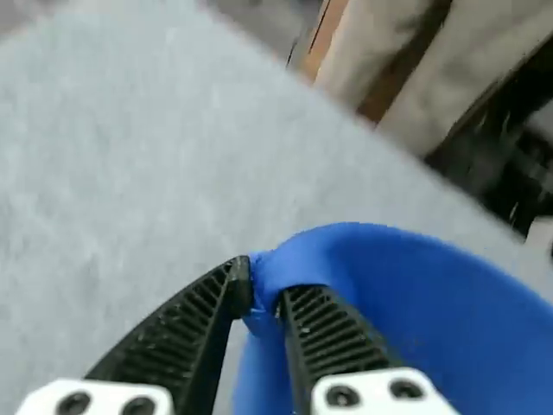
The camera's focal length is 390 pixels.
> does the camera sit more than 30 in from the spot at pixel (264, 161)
No
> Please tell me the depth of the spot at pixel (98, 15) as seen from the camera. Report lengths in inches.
21.6 in
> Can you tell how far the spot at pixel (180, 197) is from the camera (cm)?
43.2 cm
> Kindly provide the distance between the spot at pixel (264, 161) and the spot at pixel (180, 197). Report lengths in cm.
11.1 cm
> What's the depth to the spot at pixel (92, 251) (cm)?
38.8 cm
